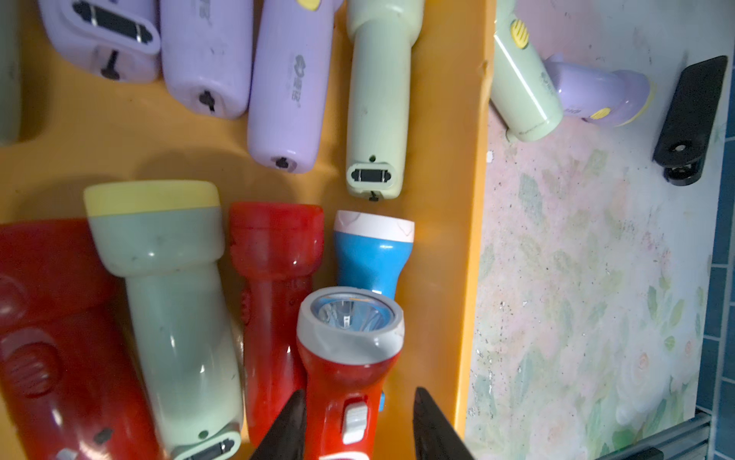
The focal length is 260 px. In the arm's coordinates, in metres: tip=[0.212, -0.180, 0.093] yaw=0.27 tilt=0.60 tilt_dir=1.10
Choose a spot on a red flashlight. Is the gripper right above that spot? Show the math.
Red flashlight: pixel (350, 358)
Where the gripper would land: (357, 388)
Gap right in the picture ~ -0.004 m
Gap up in the picture ~ 0.012 m
Picture right, in the arm's axes = (cos(yaw), sin(yaw)) = (cos(0.27), sin(0.27)) = (0.964, 0.267)
Picture up, in the arm's axes = (-sin(yaw), cos(yaw)) = (-0.267, 0.964)
Move = gap right * picture right + gap up * picture up = -0.004 * (0.964, 0.267) + 0.012 * (-0.267, 0.964) = (-0.007, 0.011) m
Goal = tip + move = (0.212, -0.180) + (-0.007, 0.011) = (0.205, -0.169) m
Length of the move = sqrt((-0.007)**2 + 0.011**2) = 0.013 m
Lined up (within 0.02 m)? 0.013 < 0.02, so yes
